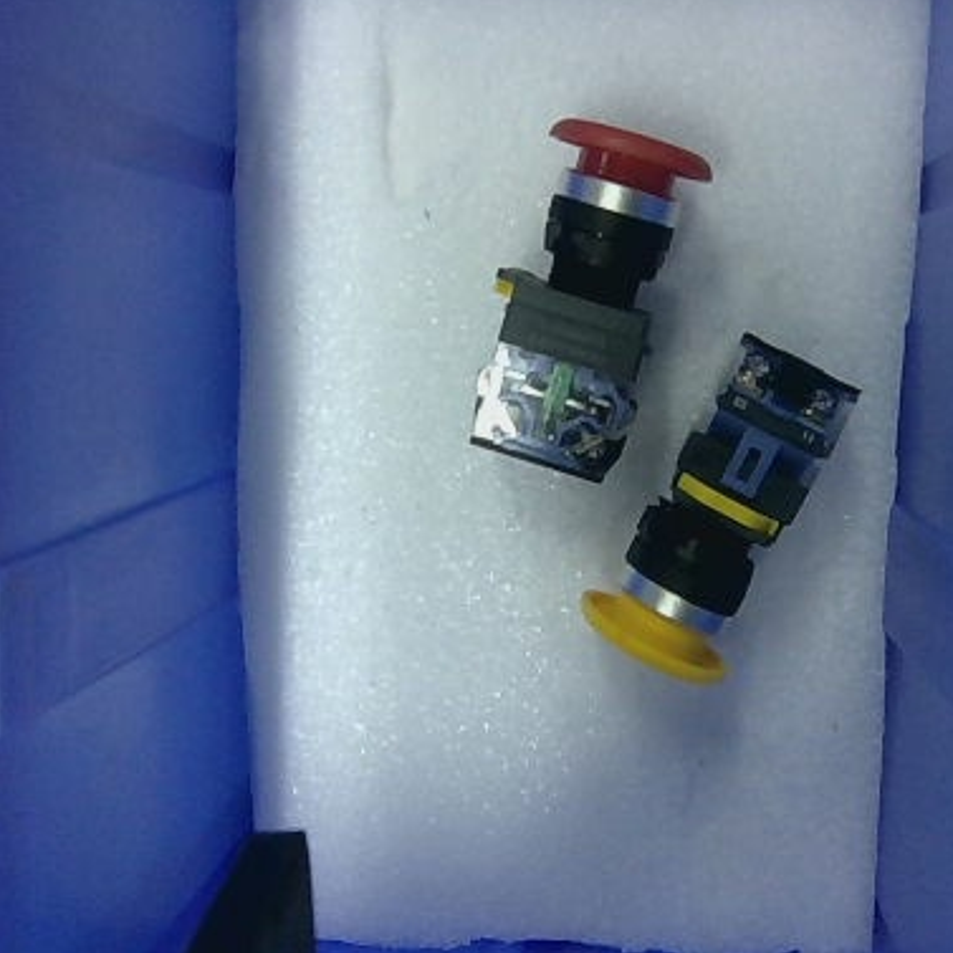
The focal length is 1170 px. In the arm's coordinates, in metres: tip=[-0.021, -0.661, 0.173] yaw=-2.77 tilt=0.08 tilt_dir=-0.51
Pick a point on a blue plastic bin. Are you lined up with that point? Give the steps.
Blue plastic bin: at (74, 18)
Spot straight below the gripper: (652, 664)
Offset right in the picture ≈ -0.108 m
Offset up in the picture ≈ 0.136 m
Picture right, in the arm's axes = (cos(yaw), sin(yaw)) = (cos(-2.77), sin(-2.77)) = (-0.932, -0.363)
Picture up, in the arm's axes = (-sin(yaw), cos(yaw)) = (0.363, -0.932)
Move = offset right × picture right + offset up × picture up = -0.108 × (-0.932, -0.363) + 0.136 × (0.363, -0.932) = (0.150, -0.088) m
New position = tip + move = (-0.021, -0.661) + (0.150, -0.088) = (0.129, -0.749) m
Distance to move = √(0.150² + (-0.088)²) = 0.174 m
Lined up (within 0.02 m)? 0.174 ≥ 0.02, so no
